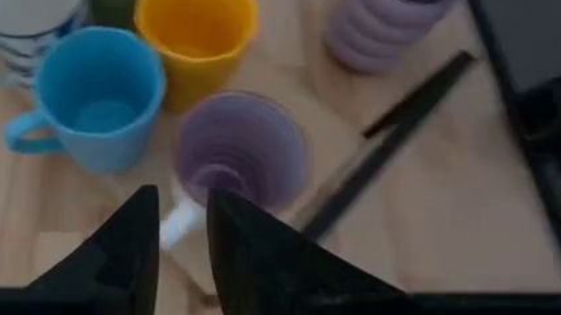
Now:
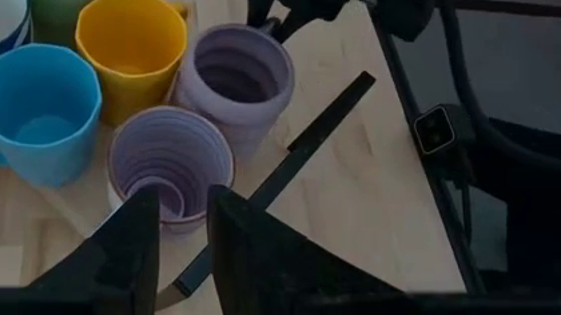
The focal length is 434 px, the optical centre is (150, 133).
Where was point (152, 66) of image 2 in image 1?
[219, 48]
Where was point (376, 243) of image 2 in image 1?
[463, 239]
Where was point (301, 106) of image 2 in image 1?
[376, 86]
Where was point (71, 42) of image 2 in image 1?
[130, 24]
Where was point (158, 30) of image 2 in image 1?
[222, 8]
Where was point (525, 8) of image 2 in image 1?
out of view
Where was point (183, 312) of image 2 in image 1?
hidden
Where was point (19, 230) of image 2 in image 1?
[78, 217]
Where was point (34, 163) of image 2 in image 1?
[93, 153]
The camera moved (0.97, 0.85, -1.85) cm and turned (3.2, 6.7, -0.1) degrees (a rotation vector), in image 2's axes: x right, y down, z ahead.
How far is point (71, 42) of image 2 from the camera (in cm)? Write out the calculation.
In image 1: (130, 24)
Lens distortion: small
Corrected for the turn = (130, 24) rotated by (-3.2, -6.7, 0.1) degrees = (79, 48)
Parallax in x = 79 - 71 = 8 px, too small to triangulate
Depth ≈ 39.5 cm
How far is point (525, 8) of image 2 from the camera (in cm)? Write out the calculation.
In image 1: out of view, so can't triangulate
Depth ≈ 230.5 cm
